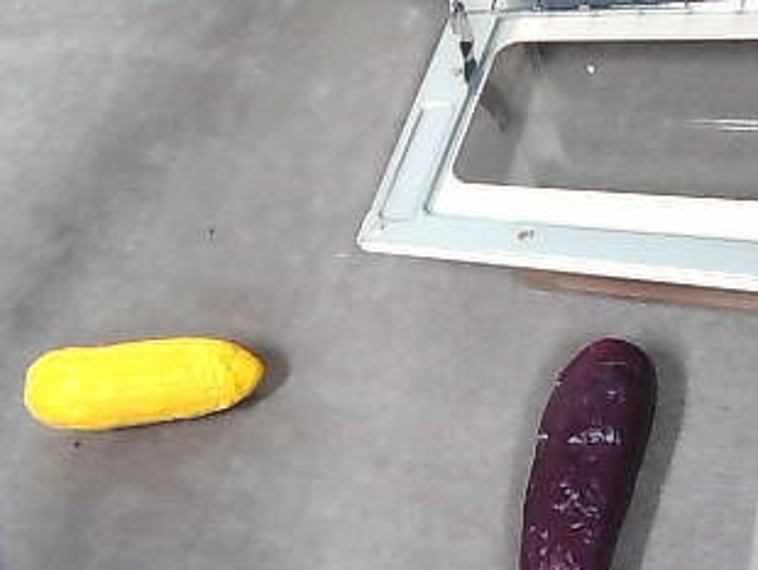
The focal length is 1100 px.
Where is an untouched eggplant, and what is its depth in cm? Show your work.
Location: (580, 502)
Edges: (521, 536), (609, 557)
Apparent span = √((609 − 521)² + (557 − 536)²) = 90 px
Real span ≈ 3.5 cm
Depth = focal length × real span ÷ apparent span = 1100 × 3.5 ÷ 90 = 42.8 cm
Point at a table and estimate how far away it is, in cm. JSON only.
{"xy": [81, 62], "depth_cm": 73.8}
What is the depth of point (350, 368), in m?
0.547
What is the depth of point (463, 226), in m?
0.503
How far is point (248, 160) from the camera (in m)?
0.639
